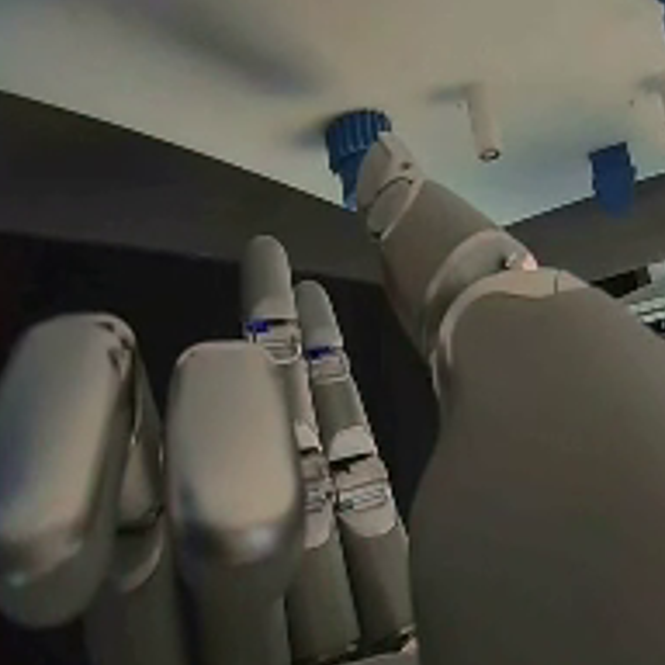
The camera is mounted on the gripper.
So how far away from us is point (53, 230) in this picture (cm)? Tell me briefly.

Approximately 17.9 cm.

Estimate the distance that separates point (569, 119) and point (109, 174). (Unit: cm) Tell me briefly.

~17.1 cm

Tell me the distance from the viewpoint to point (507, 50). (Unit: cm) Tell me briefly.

Its depth is about 11.9 cm.

